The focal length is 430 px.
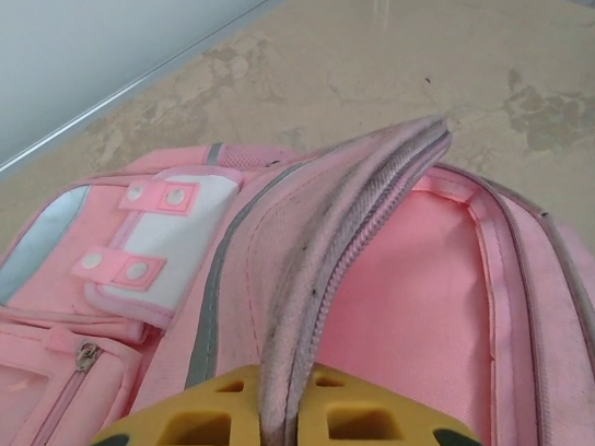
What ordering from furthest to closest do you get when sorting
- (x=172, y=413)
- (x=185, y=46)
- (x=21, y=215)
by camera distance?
(x=185, y=46), (x=21, y=215), (x=172, y=413)

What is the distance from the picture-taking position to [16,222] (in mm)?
406

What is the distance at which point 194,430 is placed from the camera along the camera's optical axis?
0.072 metres

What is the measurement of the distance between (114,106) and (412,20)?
37.9 cm

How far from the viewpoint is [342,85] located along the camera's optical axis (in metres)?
0.477

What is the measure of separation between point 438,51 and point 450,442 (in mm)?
509

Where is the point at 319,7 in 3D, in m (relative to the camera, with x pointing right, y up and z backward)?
(0.030, 0.289, -0.571)

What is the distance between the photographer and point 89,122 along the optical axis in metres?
0.482

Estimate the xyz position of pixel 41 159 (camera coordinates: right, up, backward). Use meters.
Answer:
(-0.284, 0.071, -0.454)

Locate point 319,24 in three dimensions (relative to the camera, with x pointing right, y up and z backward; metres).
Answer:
(0.028, 0.254, -0.548)

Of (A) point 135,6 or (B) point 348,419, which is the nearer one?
(B) point 348,419

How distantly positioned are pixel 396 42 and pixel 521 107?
0.165 meters

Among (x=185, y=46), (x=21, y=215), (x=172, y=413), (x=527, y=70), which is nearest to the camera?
(x=172, y=413)

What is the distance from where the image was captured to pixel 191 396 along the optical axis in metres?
0.075

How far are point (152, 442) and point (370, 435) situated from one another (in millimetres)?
36

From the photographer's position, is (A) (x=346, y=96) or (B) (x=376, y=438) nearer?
(B) (x=376, y=438)

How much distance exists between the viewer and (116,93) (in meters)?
0.506

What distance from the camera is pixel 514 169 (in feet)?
1.289

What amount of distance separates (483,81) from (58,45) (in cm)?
48.3

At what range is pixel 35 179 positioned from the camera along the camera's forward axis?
0.438m

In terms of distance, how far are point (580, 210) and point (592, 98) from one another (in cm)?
14.3

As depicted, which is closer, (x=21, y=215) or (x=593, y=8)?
(x=21, y=215)

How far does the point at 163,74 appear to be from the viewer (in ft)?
1.706
